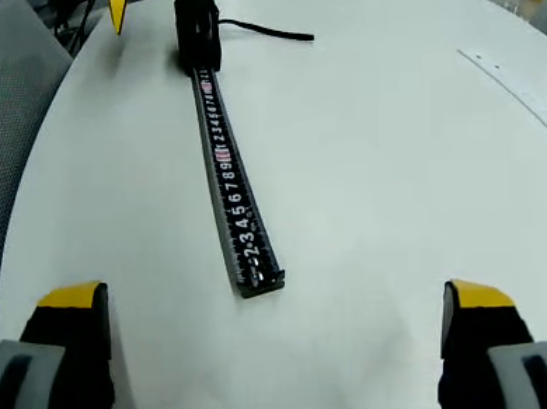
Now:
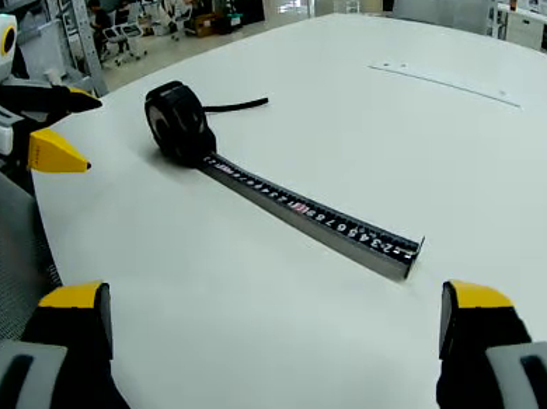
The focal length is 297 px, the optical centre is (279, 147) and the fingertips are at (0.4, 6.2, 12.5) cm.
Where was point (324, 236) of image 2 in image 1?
[216, 195]
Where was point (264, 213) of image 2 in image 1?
[199, 144]
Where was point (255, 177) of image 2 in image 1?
[222, 106]
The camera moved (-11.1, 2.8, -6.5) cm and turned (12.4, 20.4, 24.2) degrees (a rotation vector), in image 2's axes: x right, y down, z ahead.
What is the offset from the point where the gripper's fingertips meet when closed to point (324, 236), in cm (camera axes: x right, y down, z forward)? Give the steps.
Same point in image 1: (216, 195)
Lens distortion: small
Without the rotation = (216, 195) rotated by (-12.4, -20.4, -24.2) degrees = (133, 328)
Parallax in x = 133 - 324 = -191 px
Pixels from centre = 133 - 279 = -146 px
Depth = (focal length * move right - pixels from centre * move ahead) / parallax = (297 * (-11.1) - (-146) * (-6.5)) / (-191) = (-3296.7 - 949) / (-191) = -4245.7 / (-191) = 22.2 cm
Right of the camera ~ 3.6 cm
Down from the camera ~ 7.0 cm
Offset = (right, down, depth) - fingertips = (3.6, 7.0, 22.2) - (0.4, 6.2, 12.5) = (3.2, 0.8, 9.7) cm
Is that point where the fingertips would close? no
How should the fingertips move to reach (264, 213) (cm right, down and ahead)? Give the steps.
Same point in image 1: (199, 144)
Lens distortion: small
Without the rotation = (199, 144) rotated by (-12.4, -20.4, -24.2) degrees = (88, 280)
Parallax in x = 88 - 264 = -176 px
Pixels from centre = 88 - 279 = -191 px
Depth = (focal length * move right - pixels from centre * move ahead) / parallax = (297 * (-11.1) - (-191) * (-6.5)) / (-176) = (-3296.7 - 1241.5) / (-176) = -4538.2 / (-176) = 25.8 cm
Right of the camera ~ -1.3 cm
Down from the camera ~ 5.9 cm
Offset = (right, down, depth) - fingertips = (-1.3, 5.9, 25.8) - (0.4, 6.2, 12.5) = (-1.7, -0.3, 13.3) cm
Is that point where the fingertips would close? no
